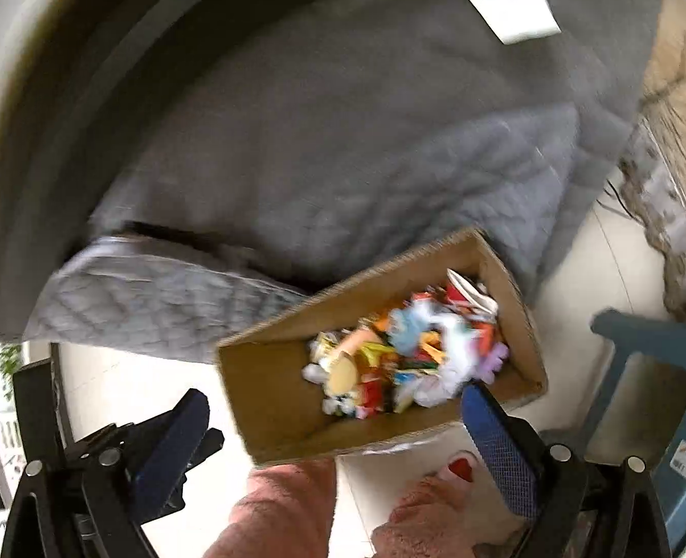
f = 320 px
Of the spot at (391, 392) and the spot at (351, 266), the lower depth value goes to the spot at (351, 266).
From the look of it, the spot at (279, 136) is 15.4 cm from the camera.
The depth of the spot at (327, 208) is 24.2 cm.
